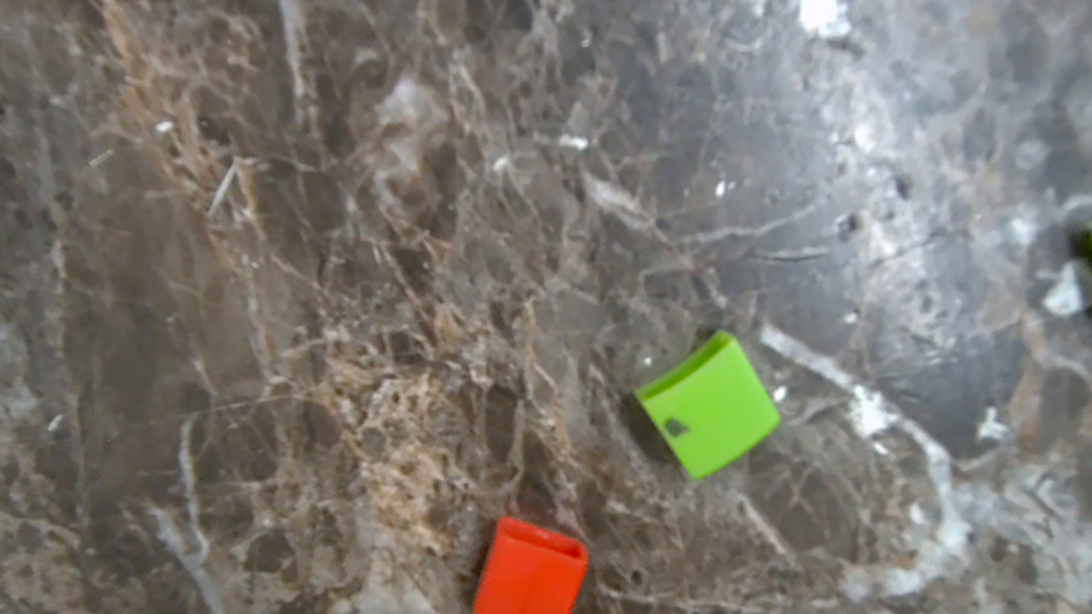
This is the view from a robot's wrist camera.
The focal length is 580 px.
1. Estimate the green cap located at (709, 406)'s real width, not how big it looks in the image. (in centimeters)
1.8
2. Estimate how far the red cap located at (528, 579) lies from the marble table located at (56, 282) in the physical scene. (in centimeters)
9.9
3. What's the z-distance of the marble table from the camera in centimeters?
10.4
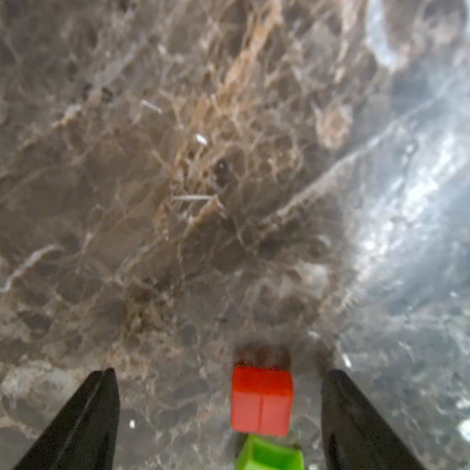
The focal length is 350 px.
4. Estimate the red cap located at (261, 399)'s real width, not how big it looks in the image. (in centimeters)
1.6
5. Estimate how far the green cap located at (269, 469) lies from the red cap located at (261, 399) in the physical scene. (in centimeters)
3.0
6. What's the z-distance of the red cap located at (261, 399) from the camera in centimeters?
9.5
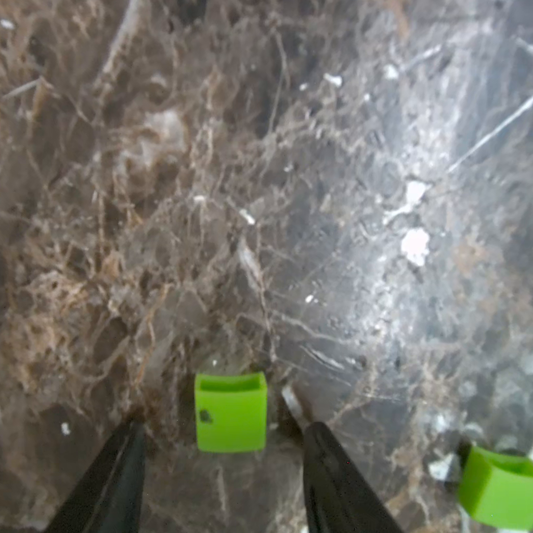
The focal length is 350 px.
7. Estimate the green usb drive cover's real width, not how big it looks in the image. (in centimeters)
1.8
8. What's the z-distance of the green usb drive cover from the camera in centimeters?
8.8
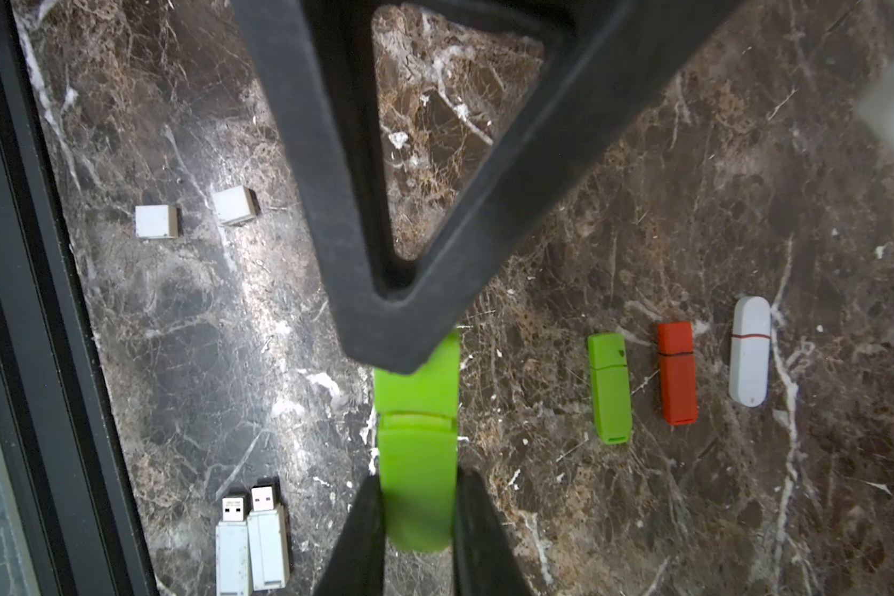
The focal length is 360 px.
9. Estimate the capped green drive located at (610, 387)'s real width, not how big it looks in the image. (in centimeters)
2.2
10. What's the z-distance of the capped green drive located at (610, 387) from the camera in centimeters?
20.4
